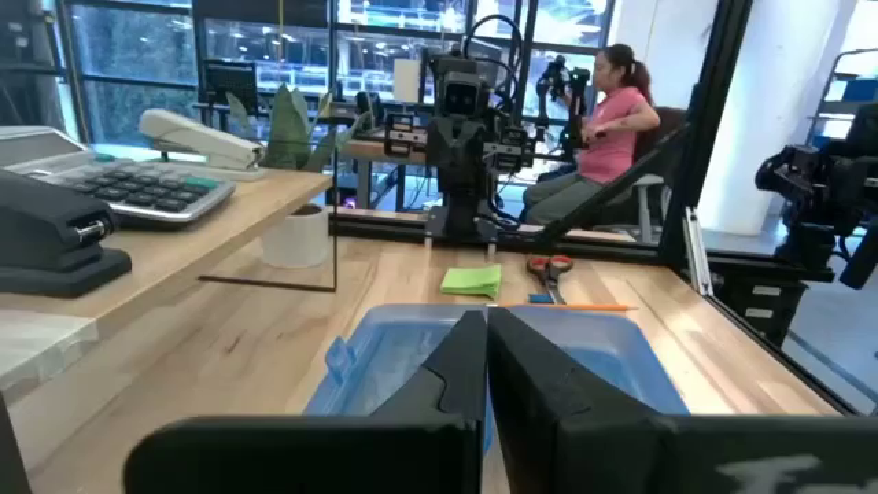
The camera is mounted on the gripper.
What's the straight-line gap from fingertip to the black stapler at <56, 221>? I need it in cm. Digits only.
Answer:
19.0
